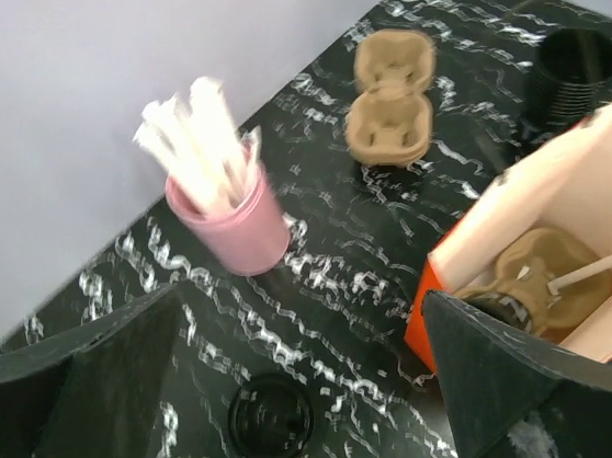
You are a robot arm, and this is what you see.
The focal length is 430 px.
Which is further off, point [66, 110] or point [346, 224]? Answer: point [346, 224]
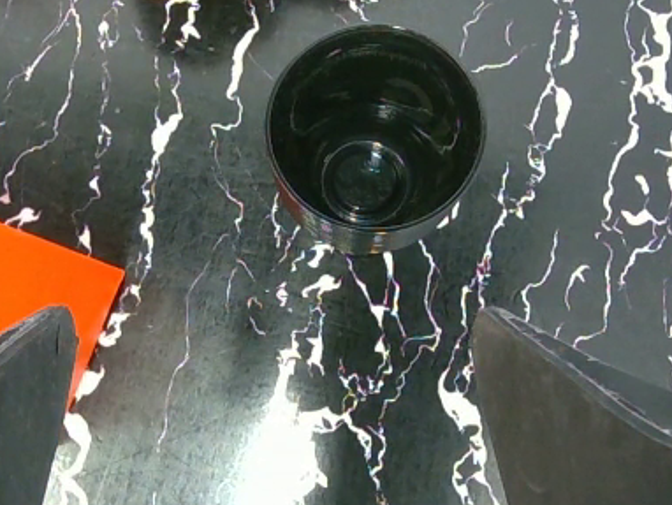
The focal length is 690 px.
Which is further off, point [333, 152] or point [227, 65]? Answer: point [227, 65]
